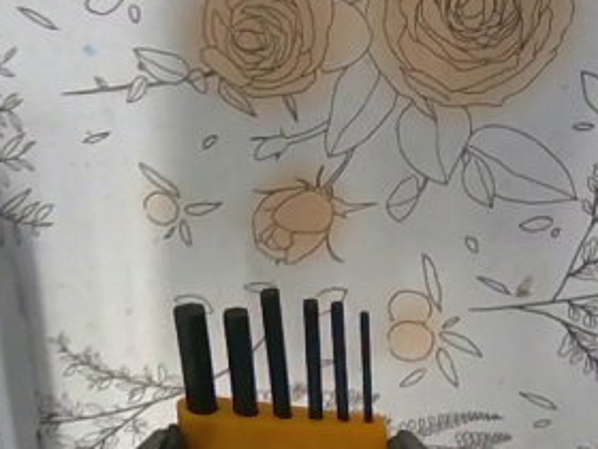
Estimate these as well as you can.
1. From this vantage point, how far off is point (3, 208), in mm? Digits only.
192
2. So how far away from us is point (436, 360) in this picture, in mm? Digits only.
191
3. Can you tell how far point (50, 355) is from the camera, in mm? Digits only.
201
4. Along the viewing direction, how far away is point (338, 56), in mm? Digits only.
176
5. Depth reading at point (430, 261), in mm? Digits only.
186
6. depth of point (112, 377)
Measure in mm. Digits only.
201
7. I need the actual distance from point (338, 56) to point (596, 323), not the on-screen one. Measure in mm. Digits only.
81
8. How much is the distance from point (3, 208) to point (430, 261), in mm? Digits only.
97
